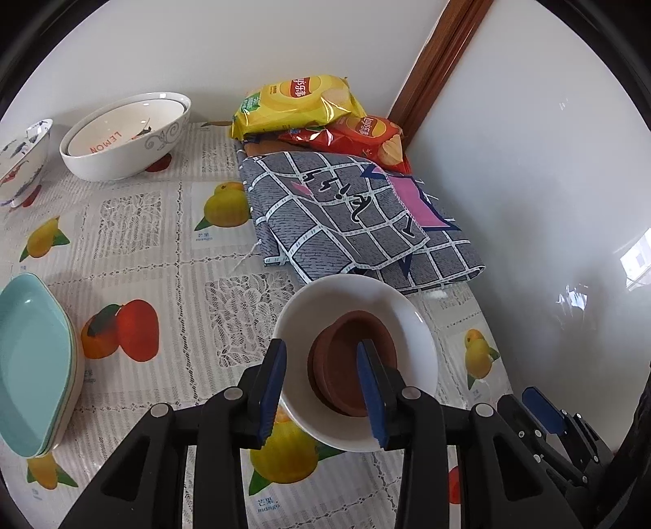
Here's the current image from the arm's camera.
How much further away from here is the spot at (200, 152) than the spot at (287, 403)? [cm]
16.1 centimeters.

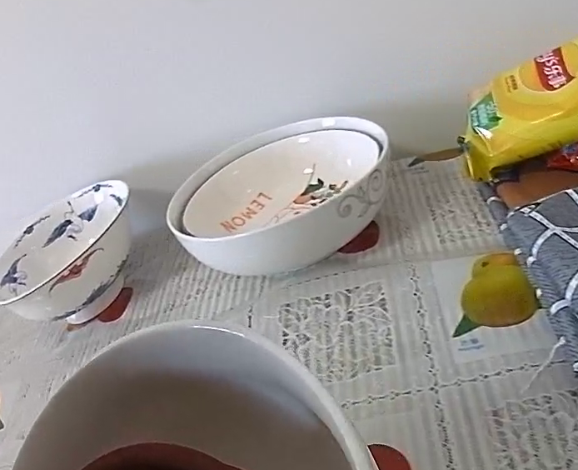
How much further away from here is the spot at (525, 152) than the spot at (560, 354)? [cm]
12.1 centimeters.

